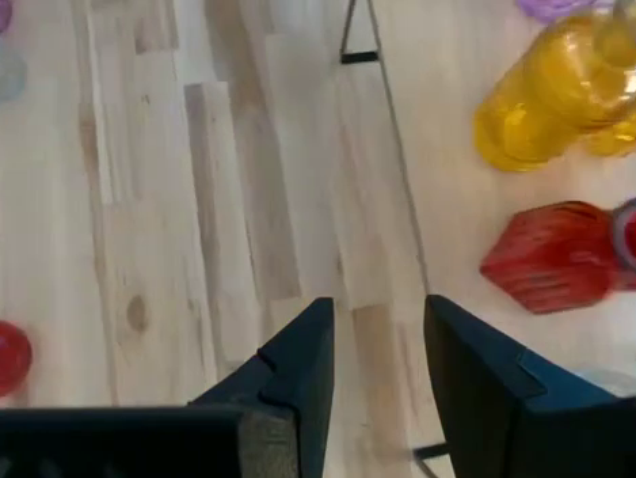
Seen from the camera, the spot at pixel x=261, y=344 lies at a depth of 16.4 inches.
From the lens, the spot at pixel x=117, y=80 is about 17.8 inches away.
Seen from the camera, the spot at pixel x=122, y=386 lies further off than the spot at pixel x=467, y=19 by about 3.3 inches.
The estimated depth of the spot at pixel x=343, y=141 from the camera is 17.9 inches.
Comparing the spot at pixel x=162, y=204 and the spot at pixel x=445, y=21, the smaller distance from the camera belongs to the spot at pixel x=445, y=21.
